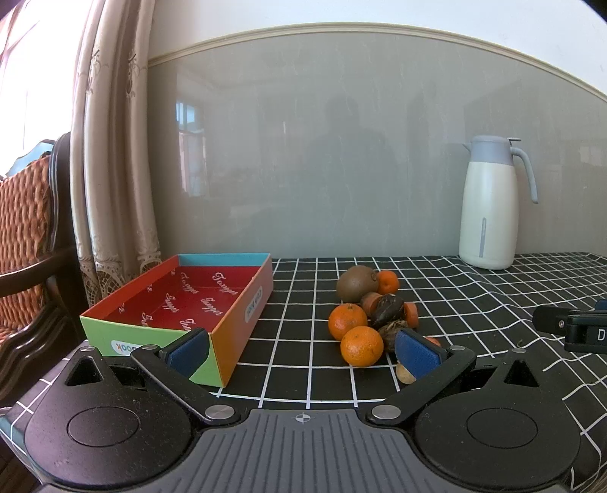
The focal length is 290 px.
Input: which is bigger, the kiwi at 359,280 or the dark wrinkly fruit at 389,310, in real life?
Output: the kiwi
Input: In terms of the image's left and right, which way does the dark wrinkly fruit at 389,310 go to reach the box at 220,293?
Output: left
Input: How must the dark wrinkly fruit at 389,310 translate in the camera frame (left/right, up/down, forward/back) to arrive where the kiwi at 359,280 is? A rough figure will do.
Output: left by 20 mm; up by 29 mm; forward by 69 mm
Input: Toward the box at 220,293: does the dark wrinkly fruit at 389,310 go closer to the camera or farther from the camera?
Output: farther
